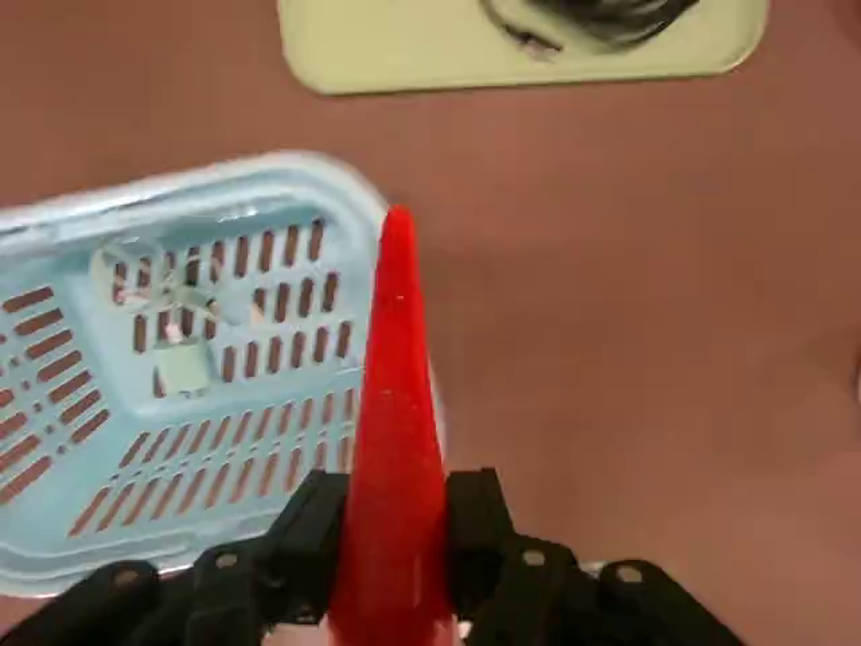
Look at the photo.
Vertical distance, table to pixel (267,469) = 0.11 meters
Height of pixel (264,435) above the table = 0.06 meters
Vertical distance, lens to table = 0.46 meters
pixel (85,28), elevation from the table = 0.00 meters
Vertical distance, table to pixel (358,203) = 0.18 meters
